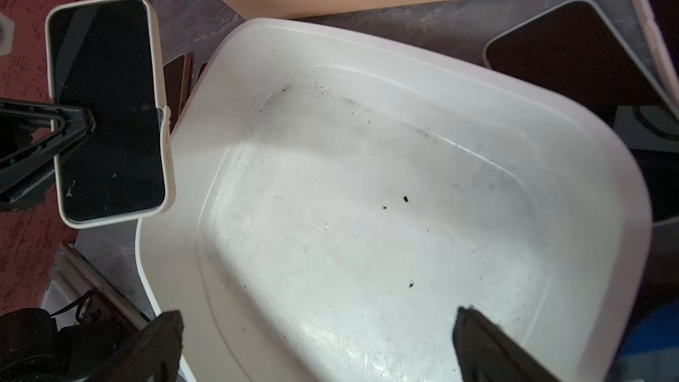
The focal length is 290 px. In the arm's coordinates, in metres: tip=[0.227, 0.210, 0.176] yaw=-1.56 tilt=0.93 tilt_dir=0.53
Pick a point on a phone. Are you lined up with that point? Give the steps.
Phone: at (114, 184)
Spot straight below the gripper: (432, 291)
Error right in the image ≈ -0.164 m
Error up in the image ≈ 0.065 m
Image right, in the arm's axes = (cos(yaw), sin(yaw)) = (cos(-1.56), sin(-1.56)) = (0.011, -1.000)
Image up, in the arm's axes = (-sin(yaw), cos(yaw)) = (1.000, 0.011)
Move = error right × image right + error up × image up = -0.164 × (0.011, -1.000) + 0.065 × (1.000, 0.011) = (0.063, 0.165) m
New position = tip + move = (0.227, 0.210) + (0.063, 0.165) = (0.290, 0.375) m
Length of the move = √(0.063² + 0.165²) = 0.177 m
Lined up (within 0.02 m)? 0.177 ≥ 0.02, so no
